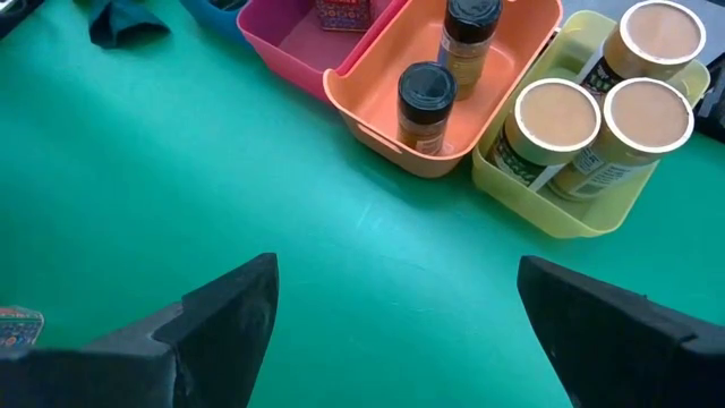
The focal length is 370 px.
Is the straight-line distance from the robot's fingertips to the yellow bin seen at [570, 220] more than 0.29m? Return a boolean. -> false
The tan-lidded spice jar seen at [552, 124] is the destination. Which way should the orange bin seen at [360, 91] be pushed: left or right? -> right
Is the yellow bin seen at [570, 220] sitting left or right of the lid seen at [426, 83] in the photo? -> right
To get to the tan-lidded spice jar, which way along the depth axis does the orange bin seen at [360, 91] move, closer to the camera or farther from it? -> closer
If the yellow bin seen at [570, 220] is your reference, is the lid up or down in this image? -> up
